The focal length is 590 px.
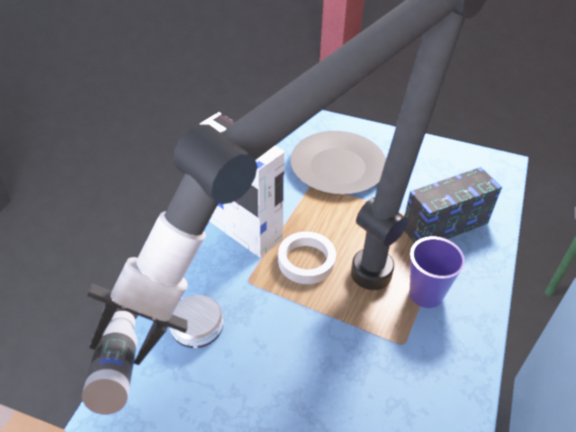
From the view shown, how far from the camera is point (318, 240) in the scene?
1062 millimetres

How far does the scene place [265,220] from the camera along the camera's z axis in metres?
1.001

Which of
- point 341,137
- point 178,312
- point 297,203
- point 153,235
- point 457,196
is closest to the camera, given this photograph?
point 153,235

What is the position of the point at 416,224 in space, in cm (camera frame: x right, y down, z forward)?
(23.2, 1.5, 106.1)

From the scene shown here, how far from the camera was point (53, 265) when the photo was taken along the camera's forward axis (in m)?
2.122

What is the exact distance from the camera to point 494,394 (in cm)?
88.4

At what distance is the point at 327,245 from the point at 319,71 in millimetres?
492

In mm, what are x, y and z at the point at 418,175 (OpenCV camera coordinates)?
(271, -83, 1221)

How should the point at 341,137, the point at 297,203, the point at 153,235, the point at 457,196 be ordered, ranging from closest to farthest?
the point at 153,235 → the point at 457,196 → the point at 297,203 → the point at 341,137

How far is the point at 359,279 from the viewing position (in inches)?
39.48

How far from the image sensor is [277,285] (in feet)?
3.337

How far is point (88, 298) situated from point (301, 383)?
1.339 meters

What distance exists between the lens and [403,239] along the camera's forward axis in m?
1.096

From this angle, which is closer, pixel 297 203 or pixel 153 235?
pixel 153 235

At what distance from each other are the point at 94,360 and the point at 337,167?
73.6 centimetres

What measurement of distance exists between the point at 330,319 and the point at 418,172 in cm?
41.8

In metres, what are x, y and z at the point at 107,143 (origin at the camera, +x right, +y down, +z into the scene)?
(-0.801, -0.322, 2.605)

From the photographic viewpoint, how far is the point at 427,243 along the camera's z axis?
97.1 centimetres

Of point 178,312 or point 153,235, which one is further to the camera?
point 178,312

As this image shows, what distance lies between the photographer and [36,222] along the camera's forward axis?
7.439ft

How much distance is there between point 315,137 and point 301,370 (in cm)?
55.3

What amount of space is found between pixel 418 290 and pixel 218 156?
0.535 m

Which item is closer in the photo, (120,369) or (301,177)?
(120,369)
